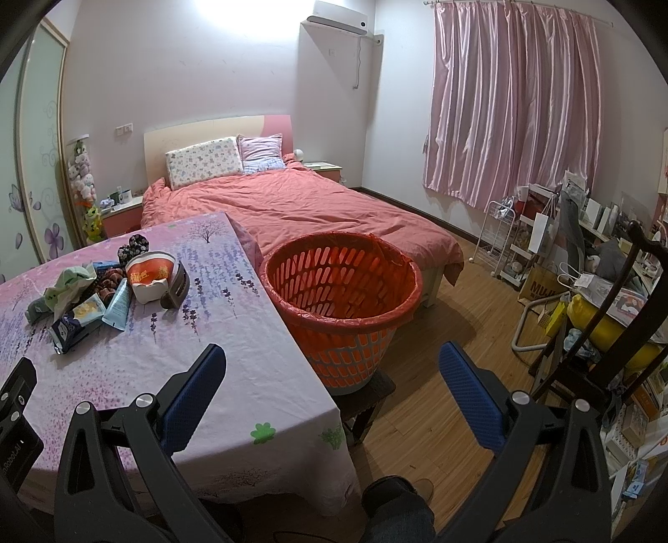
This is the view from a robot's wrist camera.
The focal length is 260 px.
Depth to the low dark stool @ [368, 393], please. Reply in plain English.
Answer: In this image, the depth of the low dark stool @ [368, 393] is roughly 49.9 cm.
Which of the two, the point at [332, 370] or the red bag @ [342, 301], is further from the camera? Reply in plain English.
Answer: Out of the point at [332, 370] and the red bag @ [342, 301], the one further from the camera is the red bag @ [342, 301].
The point at [227, 225] and the point at [513, 342]: which is further from the camera? Reply in plain English.
Answer: Depth comparison of the point at [227, 225] and the point at [513, 342]: the farther is the point at [513, 342].
Where along the depth axis is the point at [140, 264], counting from the camera? Reply in plain English.
Answer: The point at [140, 264] lies at roughly 31.2 cm from the camera.
How far apart, point to point, are the point at [446, 419] and the red bag @ [342, 301]? Reply in plain English.
Answer: In the real scene, the point at [446, 419] and the red bag @ [342, 301] are separated by 71.4 cm, point to point.
Along the optical axis, what's the offset from the point at [446, 419] to the point at [417, 328]? Reply in plain English.
Answer: The depth of the point at [417, 328] minus the depth of the point at [446, 419] comes out to 43.7 cm.
What's the depth of the point at [333, 171] in this frame? Reply in plain English.
Answer: The estimated depth of the point at [333, 171] from the camera is 249.8 cm.
